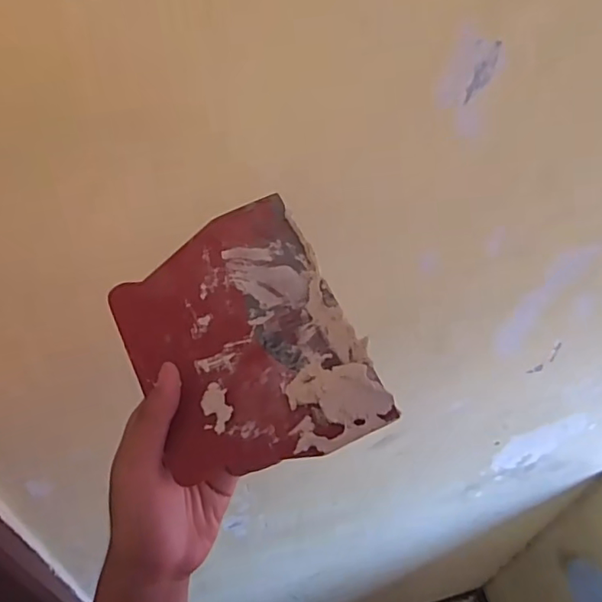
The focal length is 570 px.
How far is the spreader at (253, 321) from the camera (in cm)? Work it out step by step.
Endpoints: (221, 214), (326, 454)
Real size ≈ 16.3 cm
Size in pixels = √((326 - 221)² + (454 - 214)²) = 262 px
Distance = focal length × real size / size in pixels = 570 × 16.3 / 262 = 35.5 cm
